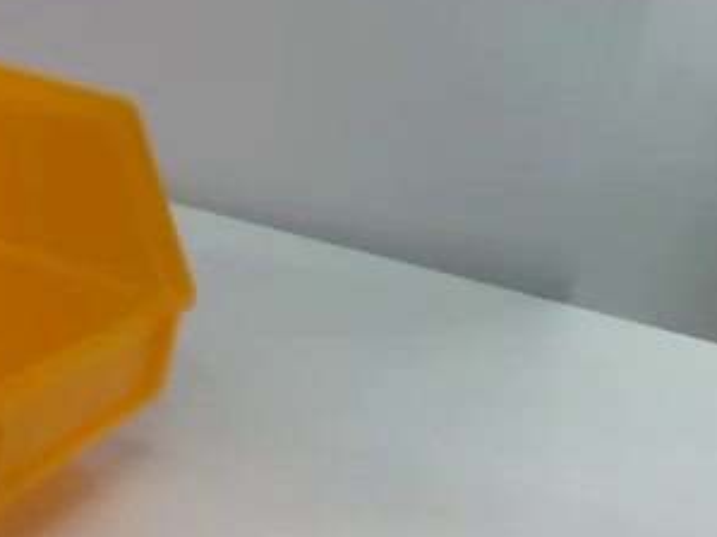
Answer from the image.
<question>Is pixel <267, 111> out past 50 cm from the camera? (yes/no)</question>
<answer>Yes.</answer>
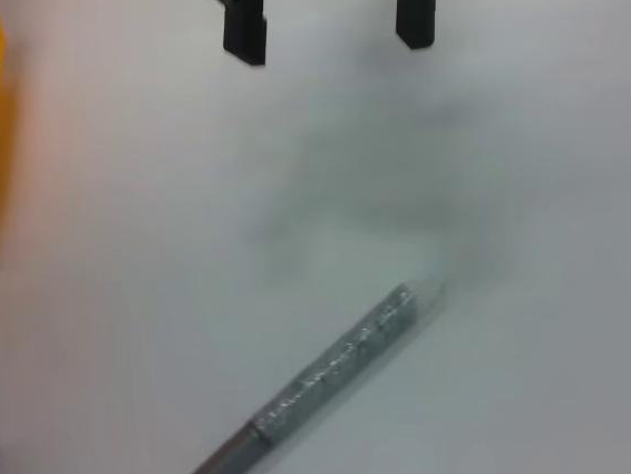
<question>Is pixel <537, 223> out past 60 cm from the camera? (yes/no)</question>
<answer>No.</answer>
